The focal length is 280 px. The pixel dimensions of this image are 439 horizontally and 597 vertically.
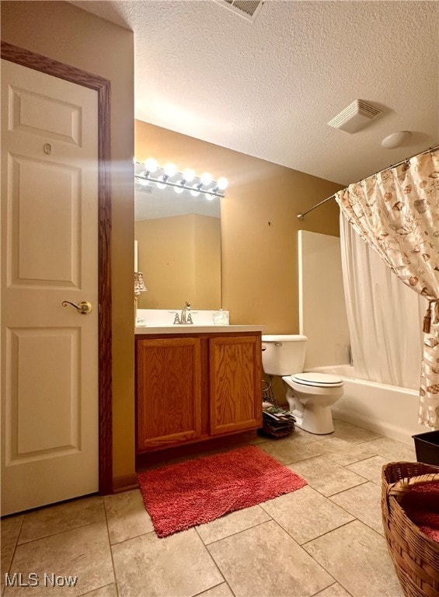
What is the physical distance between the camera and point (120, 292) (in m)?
1.46

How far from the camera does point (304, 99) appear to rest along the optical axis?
1.99 meters

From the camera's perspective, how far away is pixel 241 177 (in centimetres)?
263

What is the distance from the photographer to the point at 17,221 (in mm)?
1275

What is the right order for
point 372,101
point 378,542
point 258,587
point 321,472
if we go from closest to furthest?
1. point 258,587
2. point 378,542
3. point 321,472
4. point 372,101

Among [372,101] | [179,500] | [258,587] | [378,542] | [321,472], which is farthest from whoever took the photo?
[372,101]

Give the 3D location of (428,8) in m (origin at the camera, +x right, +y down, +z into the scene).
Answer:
(1.08, -1.49, 1.42)

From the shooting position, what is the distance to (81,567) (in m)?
0.97

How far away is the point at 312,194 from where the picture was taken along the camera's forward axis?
10.1 ft

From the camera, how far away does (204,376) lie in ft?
5.82

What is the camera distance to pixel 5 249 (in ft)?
4.10

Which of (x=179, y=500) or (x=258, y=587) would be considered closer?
(x=258, y=587)

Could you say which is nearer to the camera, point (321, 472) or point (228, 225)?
point (321, 472)

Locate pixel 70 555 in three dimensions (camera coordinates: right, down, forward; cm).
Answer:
(-55, 95, 102)

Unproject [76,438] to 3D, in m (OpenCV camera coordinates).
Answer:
(-0.70, 0.68, 1.35)

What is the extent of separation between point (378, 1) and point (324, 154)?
126 centimetres

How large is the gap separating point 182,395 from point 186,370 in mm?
149

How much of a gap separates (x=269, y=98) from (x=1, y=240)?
6.30ft

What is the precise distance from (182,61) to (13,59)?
91 centimetres

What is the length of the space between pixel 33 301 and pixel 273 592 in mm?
1451

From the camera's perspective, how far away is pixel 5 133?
1.25m

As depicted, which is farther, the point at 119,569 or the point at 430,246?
the point at 430,246

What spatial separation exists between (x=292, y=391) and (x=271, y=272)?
3.70 feet
